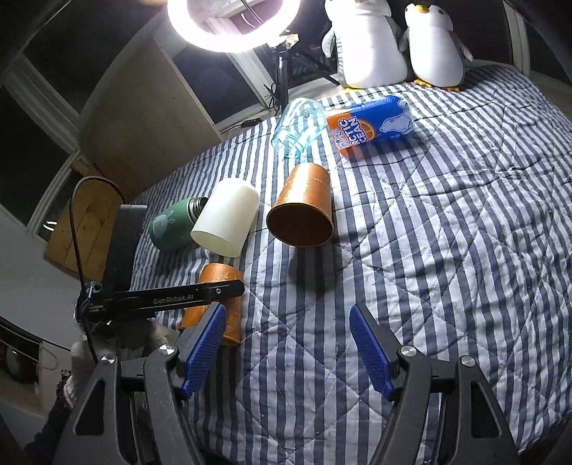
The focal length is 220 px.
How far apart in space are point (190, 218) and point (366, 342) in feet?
1.100

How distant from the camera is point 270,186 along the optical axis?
0.366 meters

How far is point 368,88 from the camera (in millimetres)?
387

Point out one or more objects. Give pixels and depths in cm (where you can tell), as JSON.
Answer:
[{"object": "ring light", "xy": [232, 25]}, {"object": "white cup", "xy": [226, 222], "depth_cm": 28.2}]

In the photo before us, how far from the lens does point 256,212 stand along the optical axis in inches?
13.76

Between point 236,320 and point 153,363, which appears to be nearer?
point 153,363

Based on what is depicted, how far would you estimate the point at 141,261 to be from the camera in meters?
0.474

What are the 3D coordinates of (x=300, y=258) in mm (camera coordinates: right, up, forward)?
(17, -13, 274)

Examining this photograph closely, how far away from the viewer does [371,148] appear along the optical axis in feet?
0.991

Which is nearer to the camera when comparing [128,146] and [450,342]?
[450,342]

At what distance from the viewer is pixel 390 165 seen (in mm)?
273

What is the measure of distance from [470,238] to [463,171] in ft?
0.336

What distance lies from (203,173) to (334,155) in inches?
13.94

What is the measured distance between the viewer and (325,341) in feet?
0.695

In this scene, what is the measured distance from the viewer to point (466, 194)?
0.661ft

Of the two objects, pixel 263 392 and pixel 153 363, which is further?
pixel 263 392

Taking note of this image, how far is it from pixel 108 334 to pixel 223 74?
2.293 feet

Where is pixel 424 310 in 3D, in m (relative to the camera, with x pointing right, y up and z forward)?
(0.135, -0.062, 0.179)
